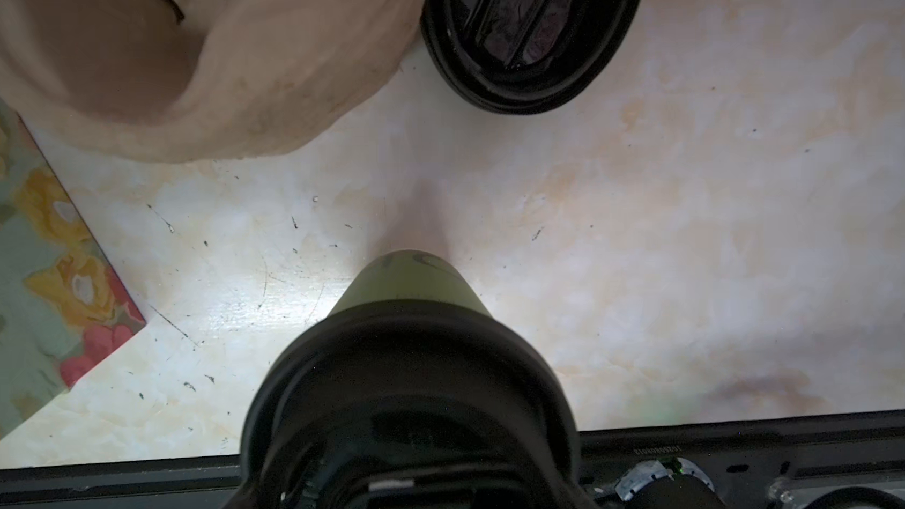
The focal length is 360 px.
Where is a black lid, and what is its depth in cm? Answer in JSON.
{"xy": [523, 34], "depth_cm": 16.0}
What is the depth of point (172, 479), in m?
0.24
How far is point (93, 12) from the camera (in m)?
0.09
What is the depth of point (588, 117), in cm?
18.9
